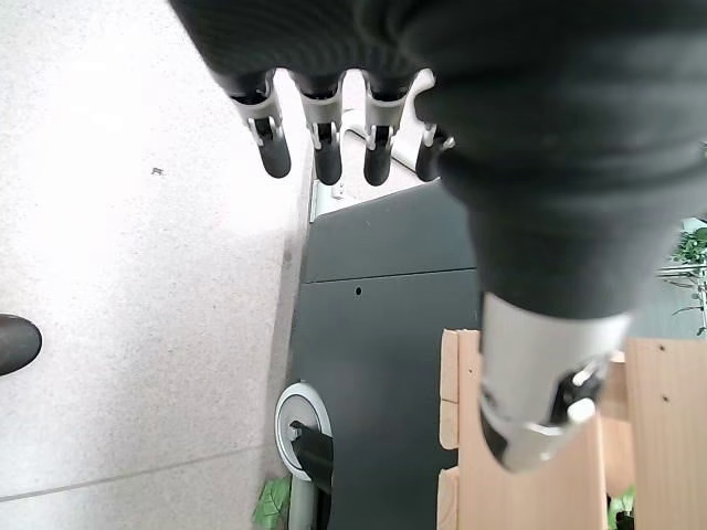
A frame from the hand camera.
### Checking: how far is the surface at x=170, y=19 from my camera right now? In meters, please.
About 0.567 meters

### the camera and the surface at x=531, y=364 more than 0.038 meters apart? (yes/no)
Yes

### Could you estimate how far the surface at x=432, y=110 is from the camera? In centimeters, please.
About 6.0 centimeters

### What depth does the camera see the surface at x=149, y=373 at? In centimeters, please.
About 49.1 centimeters

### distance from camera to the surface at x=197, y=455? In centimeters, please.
About 51.8 centimeters

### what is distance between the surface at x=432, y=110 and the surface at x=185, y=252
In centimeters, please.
About 56.0 centimeters

